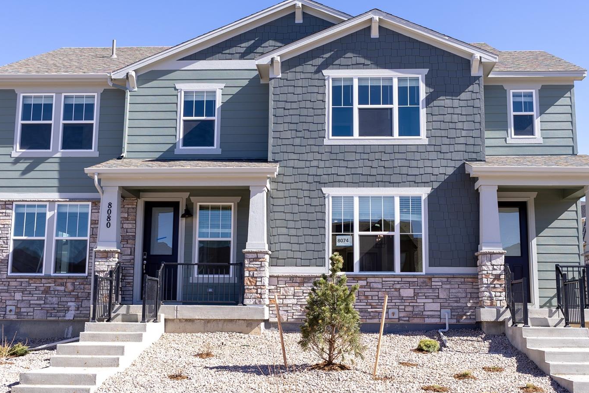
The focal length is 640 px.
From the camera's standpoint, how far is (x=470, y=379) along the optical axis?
8927 millimetres

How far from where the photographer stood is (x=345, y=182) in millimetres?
13100

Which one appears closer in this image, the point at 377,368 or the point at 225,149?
the point at 377,368

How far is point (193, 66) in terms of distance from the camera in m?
14.4

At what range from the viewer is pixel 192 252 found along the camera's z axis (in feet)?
45.4

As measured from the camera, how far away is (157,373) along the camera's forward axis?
30.7ft

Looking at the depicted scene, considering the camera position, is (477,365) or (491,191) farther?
(491,191)

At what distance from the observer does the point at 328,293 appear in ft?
30.3

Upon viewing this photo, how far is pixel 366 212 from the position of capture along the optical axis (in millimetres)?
12971

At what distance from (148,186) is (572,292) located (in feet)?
27.2

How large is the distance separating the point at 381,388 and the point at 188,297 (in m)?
6.40

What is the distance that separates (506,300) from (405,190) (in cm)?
286

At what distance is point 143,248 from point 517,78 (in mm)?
9133

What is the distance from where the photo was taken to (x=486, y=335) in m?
11.9

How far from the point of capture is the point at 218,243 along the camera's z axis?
13.8 m

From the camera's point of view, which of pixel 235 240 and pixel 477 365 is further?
pixel 235 240

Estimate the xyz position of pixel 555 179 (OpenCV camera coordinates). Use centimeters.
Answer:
(510, -33, 1251)

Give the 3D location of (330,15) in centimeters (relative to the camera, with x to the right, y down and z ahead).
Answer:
(81, -411, 1449)

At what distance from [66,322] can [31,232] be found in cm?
220

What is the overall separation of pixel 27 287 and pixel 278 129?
21.5 feet

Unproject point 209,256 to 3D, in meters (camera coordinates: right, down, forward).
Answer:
(-1.84, 1.31, 13.81)
